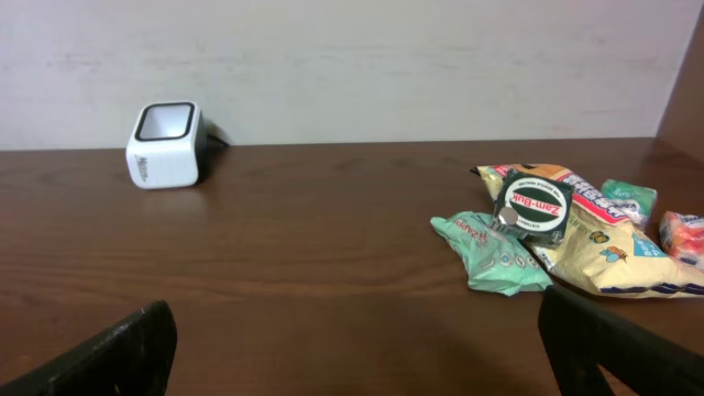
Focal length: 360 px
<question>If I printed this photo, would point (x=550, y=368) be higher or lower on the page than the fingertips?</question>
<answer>lower</answer>
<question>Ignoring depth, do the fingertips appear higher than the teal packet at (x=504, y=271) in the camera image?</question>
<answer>no</answer>
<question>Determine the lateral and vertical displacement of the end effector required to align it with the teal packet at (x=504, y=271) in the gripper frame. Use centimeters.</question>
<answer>right: 13.3, then down: 11.5</answer>
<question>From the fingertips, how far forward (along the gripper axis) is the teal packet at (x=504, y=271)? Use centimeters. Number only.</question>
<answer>18.2</answer>
